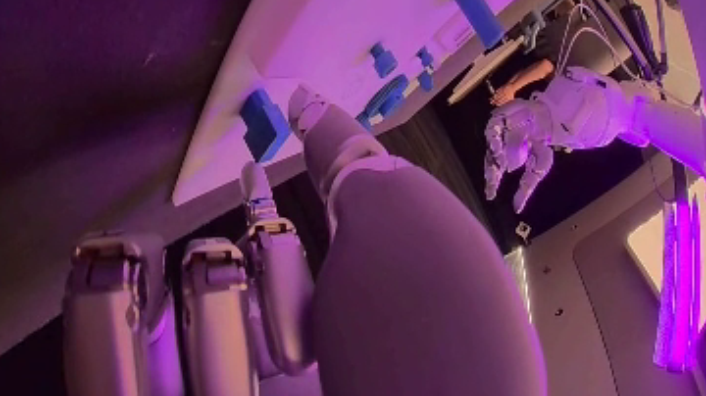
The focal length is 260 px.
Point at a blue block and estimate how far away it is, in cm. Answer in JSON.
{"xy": [265, 120], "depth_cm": 12.5}
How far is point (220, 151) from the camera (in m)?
0.157
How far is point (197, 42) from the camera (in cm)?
8.6
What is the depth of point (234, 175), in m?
0.205
